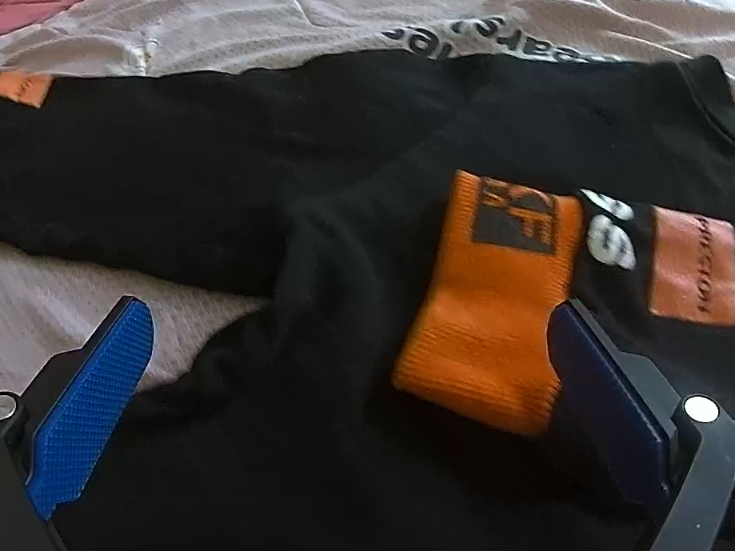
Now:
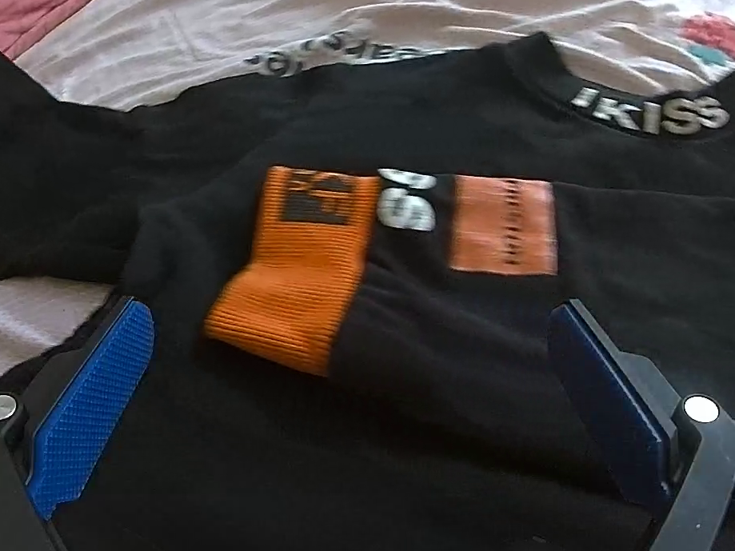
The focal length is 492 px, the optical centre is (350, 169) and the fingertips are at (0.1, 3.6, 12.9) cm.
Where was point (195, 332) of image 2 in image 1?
[374, 378]
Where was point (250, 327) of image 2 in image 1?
[454, 379]
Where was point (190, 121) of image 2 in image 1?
[328, 98]
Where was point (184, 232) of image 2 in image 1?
[345, 242]
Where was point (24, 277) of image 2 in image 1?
[104, 268]
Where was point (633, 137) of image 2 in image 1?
out of view
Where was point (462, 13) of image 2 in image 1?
[619, 19]
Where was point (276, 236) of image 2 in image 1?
[469, 260]
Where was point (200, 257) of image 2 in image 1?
[366, 276]
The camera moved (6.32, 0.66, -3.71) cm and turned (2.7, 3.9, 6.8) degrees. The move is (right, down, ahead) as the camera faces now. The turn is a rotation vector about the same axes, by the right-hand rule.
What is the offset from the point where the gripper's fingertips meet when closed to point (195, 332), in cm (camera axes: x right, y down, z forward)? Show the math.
Match in image 1: (374, 378)
Lens distortion: too large to triangulate
Depth by eye ≈ 17.3 cm
Right of the camera ≈ -5.9 cm
Down from the camera ≈ 6.2 cm
From the fingertips = (right, down, depth) - fingertips = (-5.9, 6.2, 17.3) - (0.1, 3.6, 12.9) = (-6.0, 2.6, 4.4) cm
Is that point where the fingertips would close? no
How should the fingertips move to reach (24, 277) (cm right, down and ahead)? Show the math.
Match in image 1: (104, 268)
Lens distortion: too large to triangulate
Depth by eye ≈ 22.0 cm
Right of the camera ≈ -17.8 cm
Down from the camera ≈ 5.9 cm
From the fingertips = (right, down, depth) - fingertips = (-17.8, 5.9, 22.0) - (0.1, 3.6, 12.9) = (-17.9, 2.3, 9.1) cm
Is that point where the fingertips would close? no
